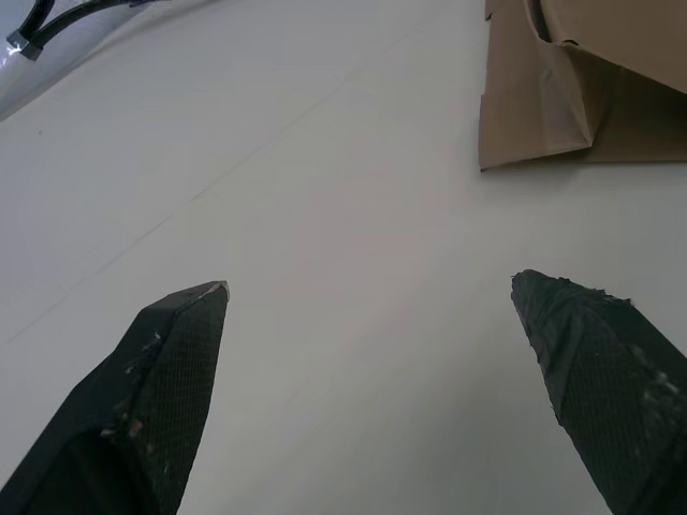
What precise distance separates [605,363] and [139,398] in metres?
0.072

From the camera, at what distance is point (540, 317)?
0.090 m

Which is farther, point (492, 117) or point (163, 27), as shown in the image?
point (163, 27)

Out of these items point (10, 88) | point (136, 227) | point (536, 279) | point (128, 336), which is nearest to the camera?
point (128, 336)

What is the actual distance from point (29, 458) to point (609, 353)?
0.282 feet

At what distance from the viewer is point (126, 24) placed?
475 mm

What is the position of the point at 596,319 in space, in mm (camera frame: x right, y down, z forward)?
(42, 10, 71)

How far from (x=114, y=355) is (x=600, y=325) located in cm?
7.9

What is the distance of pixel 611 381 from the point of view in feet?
0.222

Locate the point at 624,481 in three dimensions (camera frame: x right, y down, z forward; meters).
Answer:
(0.043, 0.035, 0.066)

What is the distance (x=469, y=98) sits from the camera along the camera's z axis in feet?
0.811

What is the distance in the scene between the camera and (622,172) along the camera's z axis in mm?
191

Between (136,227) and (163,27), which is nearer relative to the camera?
(136,227)

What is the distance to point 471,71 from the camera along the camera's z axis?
26.0cm

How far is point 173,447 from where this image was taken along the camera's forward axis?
0.068m

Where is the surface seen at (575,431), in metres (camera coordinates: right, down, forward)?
(0.043, 0.032, 0.078)

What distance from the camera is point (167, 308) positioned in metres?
0.075

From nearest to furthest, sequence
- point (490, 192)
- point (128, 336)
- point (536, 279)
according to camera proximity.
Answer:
point (128, 336), point (536, 279), point (490, 192)

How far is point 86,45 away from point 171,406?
53.7cm

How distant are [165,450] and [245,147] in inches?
10.32

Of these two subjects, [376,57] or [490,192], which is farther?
[376,57]

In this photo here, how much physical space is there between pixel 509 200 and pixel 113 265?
0.238m

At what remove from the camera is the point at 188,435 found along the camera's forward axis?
0.240 ft
